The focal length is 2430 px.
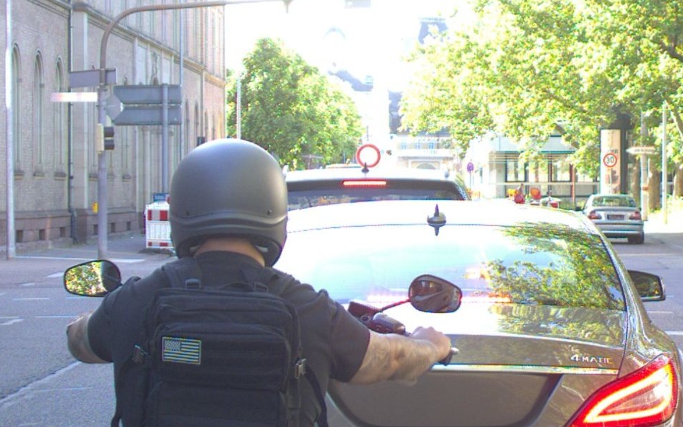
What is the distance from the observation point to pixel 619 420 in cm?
790

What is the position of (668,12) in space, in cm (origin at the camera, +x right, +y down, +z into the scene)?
(946, -579, 6993)

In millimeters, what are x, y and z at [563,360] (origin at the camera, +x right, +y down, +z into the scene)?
(734, 481, 8005)

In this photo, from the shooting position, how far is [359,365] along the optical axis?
17.0ft

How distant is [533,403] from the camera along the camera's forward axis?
314 inches

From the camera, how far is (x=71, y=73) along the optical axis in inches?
2281

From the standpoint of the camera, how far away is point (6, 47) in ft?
162

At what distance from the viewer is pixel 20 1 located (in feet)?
169

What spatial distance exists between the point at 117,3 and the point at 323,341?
59200 mm

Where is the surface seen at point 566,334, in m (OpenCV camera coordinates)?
(0.75, 0.40, 8.10)

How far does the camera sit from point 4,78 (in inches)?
1944

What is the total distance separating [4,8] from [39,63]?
15.5ft

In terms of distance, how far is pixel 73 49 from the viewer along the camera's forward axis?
58167 millimetres

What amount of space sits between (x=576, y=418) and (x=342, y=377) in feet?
9.42

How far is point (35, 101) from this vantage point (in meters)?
49.1

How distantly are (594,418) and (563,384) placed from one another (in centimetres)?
18
